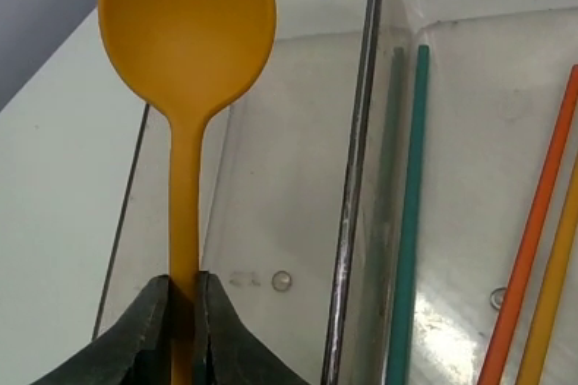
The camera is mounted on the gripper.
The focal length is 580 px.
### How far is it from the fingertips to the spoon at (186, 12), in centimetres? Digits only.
6.7

